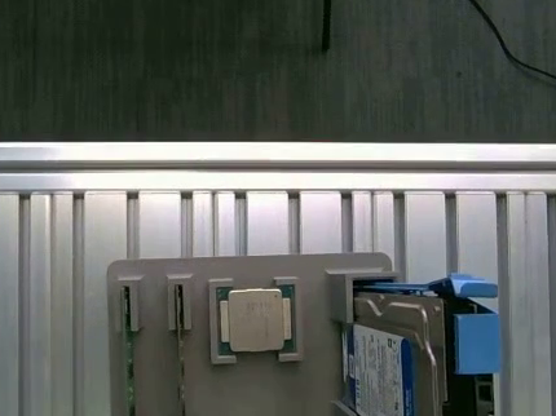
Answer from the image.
Suppose the square silver processor chip located at <255, 308> gets packed so it sits right over the hard drive located at <422, 411>. In the photo, does the square silver processor chip located at <255, 308> move left or right?

right

With only leftward moves allowed in the camera's view, which of the hard drive located at <422, 411> or the square silver processor chip located at <255, 308> should be moved to close the gap between them?

the hard drive

If an ultrasonic sensor beside the lens pinged both, which echo would return first: the hard drive located at <422, 411> or the square silver processor chip located at <255, 308>?

the hard drive

